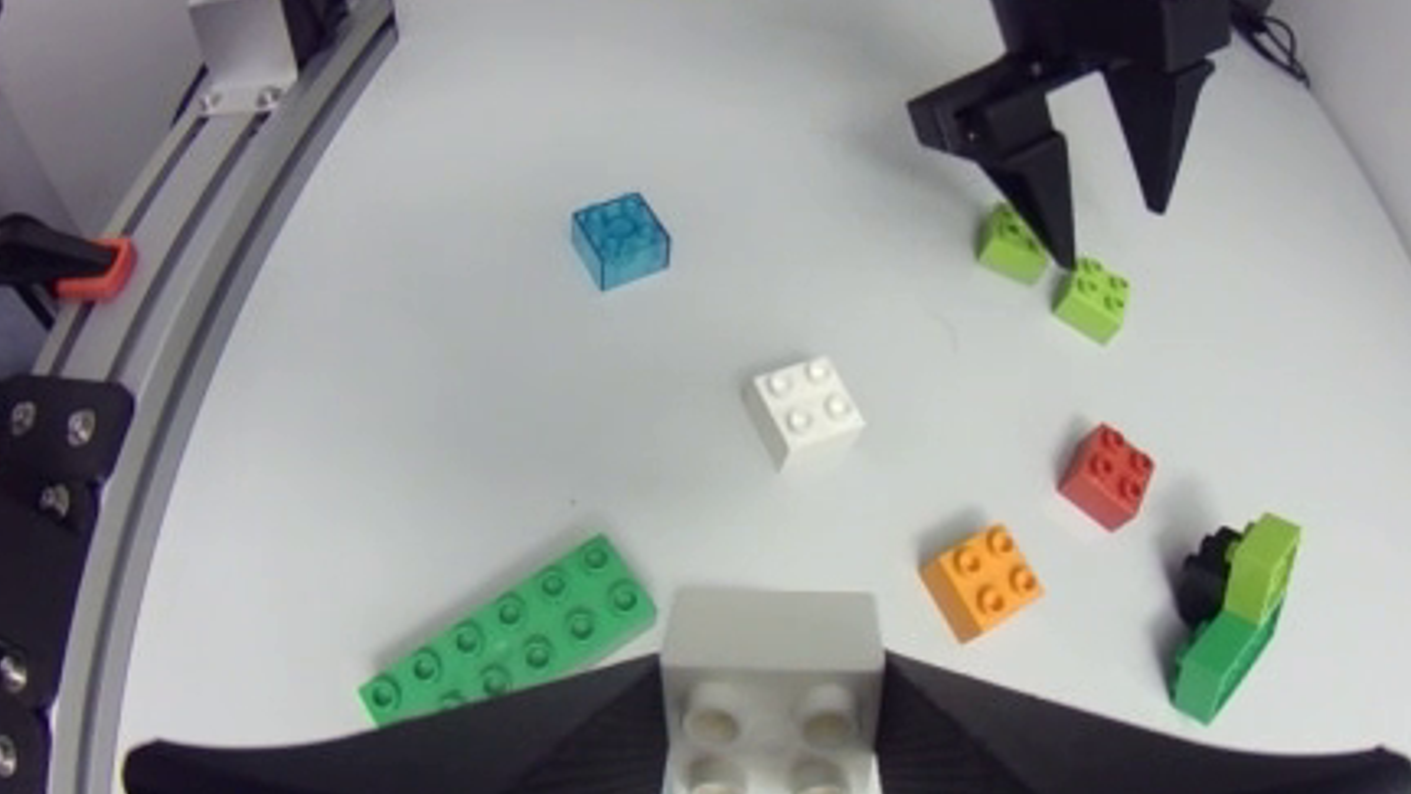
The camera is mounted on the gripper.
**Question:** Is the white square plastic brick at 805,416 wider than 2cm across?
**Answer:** yep

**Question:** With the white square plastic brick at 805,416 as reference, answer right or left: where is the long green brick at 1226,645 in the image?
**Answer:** right

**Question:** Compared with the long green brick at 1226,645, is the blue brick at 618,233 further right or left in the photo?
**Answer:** left

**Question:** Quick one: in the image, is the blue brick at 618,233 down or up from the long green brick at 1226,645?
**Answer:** up

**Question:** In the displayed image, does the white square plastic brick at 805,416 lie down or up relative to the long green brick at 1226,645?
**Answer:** up

